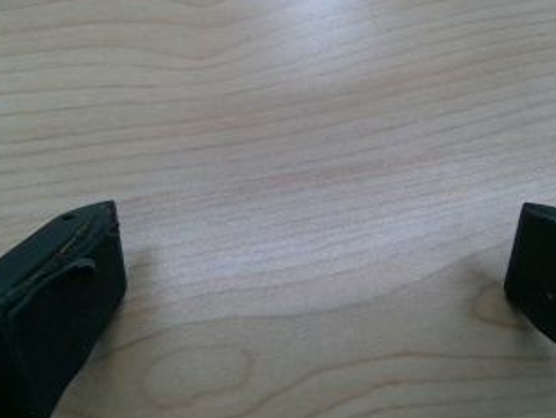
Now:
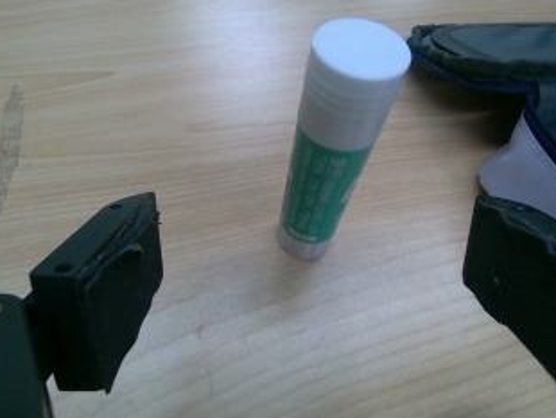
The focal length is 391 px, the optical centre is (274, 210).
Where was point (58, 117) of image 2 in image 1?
out of view
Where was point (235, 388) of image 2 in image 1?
[404, 31]
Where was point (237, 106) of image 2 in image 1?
out of view
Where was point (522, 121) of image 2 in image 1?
out of view
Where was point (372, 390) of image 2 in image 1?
out of view
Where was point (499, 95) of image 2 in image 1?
out of view
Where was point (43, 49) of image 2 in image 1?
out of view
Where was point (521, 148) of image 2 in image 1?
out of view
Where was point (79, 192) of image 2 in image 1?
out of view
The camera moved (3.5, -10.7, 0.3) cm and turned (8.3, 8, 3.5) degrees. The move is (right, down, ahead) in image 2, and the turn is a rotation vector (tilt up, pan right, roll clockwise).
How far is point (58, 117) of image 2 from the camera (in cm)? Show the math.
Match in image 1: out of view, so can't triangulate
Depth: about 20.5 cm
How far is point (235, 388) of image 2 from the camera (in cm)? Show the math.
Match in image 1: (404, 31)
Lens distortion: small
Without the rotation = (404, 31) rotated by (-8.3, -8, -3.5) degrees = (332, 95)
Disparity in y = 95 - 388 = -293 px
Pixels from centre = 95 - 210 = -115 px
Depth = (focal length * move down - pixels from centre * move ahead) / disparity = (391 * (-10.7) - (-115) * 0.3) / (-293) = (-4183.7 - (-34.5)) / (-293) = -4149.2 / (-293) = 14.2 cm
